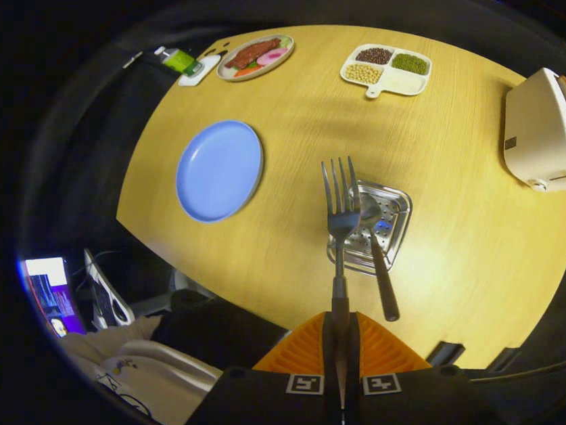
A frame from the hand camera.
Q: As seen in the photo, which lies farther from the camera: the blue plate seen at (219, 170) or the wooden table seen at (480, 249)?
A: blue plate
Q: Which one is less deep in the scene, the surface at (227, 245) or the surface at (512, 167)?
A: surface at (512, 167)
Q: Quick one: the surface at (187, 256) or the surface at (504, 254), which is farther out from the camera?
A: surface at (187, 256)
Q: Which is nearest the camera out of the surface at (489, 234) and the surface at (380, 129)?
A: surface at (489, 234)
